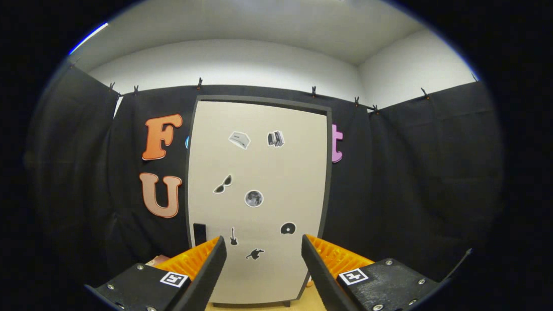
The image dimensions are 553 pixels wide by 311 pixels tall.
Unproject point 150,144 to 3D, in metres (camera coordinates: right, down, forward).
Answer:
(-0.709, -0.091, 0.736)

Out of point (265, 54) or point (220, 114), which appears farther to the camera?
point (265, 54)

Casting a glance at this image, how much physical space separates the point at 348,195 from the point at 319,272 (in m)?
1.08

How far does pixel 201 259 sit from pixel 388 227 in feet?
3.97

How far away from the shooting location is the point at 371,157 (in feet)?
3.69

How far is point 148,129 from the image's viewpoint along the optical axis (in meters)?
0.75

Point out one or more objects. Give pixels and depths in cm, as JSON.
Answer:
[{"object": "shoe cabinet door", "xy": [257, 199], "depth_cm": 37.1}]

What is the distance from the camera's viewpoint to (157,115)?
0.78m

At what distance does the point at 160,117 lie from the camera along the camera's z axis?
2.549ft

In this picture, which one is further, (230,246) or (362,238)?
(362,238)

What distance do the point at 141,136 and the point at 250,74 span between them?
3.451ft

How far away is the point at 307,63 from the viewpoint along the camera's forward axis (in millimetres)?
1492

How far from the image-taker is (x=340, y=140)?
1.08m

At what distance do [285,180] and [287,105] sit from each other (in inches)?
8.68

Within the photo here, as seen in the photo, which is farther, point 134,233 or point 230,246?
point 134,233

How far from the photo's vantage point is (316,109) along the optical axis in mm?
432

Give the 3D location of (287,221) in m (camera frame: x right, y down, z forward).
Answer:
(0.028, 0.184, 0.375)

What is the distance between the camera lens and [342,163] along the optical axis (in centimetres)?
105.2
